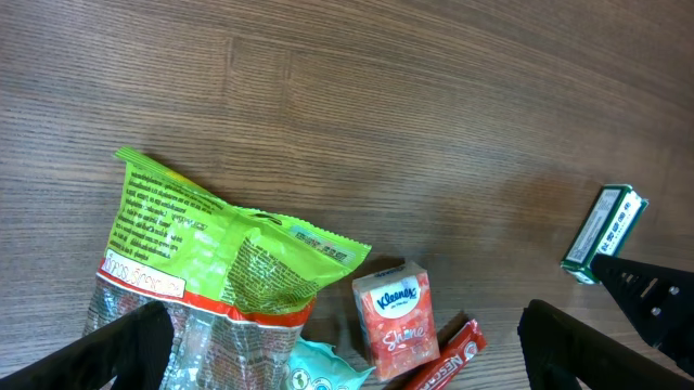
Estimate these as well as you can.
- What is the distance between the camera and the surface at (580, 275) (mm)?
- 347 millimetres
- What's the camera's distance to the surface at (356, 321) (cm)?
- 26.8 centimetres
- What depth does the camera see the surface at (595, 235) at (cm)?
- 33.5 centimetres
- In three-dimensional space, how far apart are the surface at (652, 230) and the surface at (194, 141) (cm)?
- 48.6 centimetres
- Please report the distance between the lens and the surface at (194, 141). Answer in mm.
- 213 millimetres
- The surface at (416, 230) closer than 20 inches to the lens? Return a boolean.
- true
